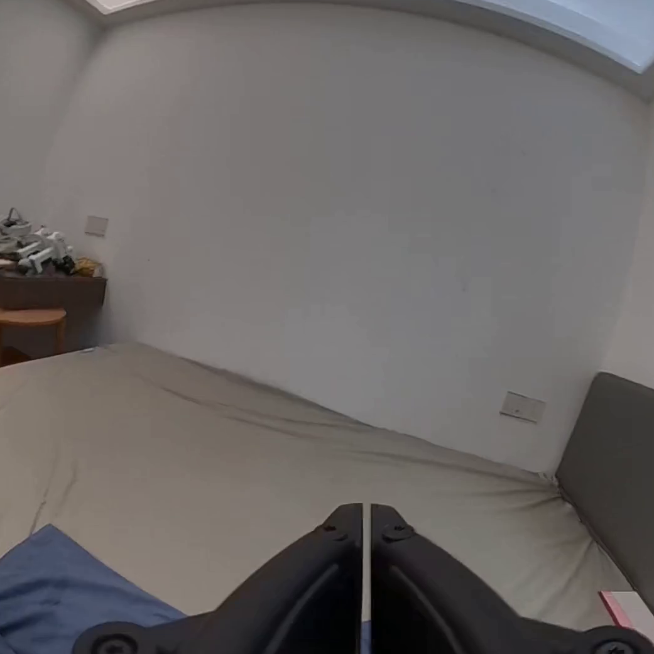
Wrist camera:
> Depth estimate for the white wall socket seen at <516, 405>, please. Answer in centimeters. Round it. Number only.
136
